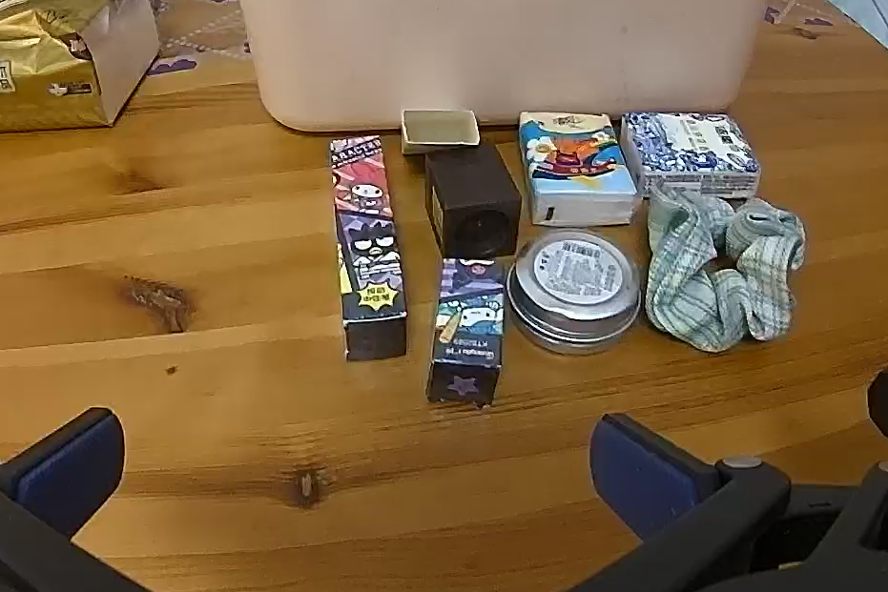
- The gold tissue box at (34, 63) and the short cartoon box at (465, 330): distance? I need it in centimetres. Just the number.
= 28.8
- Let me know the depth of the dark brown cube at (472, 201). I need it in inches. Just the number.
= 11.1
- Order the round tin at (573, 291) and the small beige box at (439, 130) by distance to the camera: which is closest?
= round tin
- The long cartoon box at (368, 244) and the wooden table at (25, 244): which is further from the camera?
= wooden table
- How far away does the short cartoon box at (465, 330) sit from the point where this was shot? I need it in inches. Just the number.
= 9.6
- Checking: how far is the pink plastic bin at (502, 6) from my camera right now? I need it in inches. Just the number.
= 12.0
